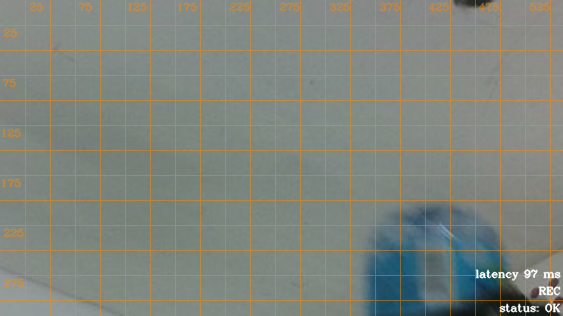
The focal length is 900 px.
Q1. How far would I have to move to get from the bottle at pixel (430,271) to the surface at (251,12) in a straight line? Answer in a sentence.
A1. I get 0.20 metres.

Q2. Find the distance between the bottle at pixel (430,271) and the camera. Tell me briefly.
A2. Estimated at 0.36 metres.

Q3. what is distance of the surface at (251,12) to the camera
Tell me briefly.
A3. Around 0.50 metres.

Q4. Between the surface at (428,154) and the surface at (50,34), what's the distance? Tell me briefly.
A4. About 0.25 metres, straight-line.

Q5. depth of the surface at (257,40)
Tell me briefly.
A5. Looks like 0.51 metres.

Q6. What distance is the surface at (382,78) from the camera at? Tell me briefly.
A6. Estimated at 0.54 metres.

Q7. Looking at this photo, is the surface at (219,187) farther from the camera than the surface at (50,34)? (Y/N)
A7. Y

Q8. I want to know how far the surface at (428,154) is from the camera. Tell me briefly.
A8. 0.59 metres.

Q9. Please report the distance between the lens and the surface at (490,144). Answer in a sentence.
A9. The surface at (490,144) sits about 0.58 metres away.

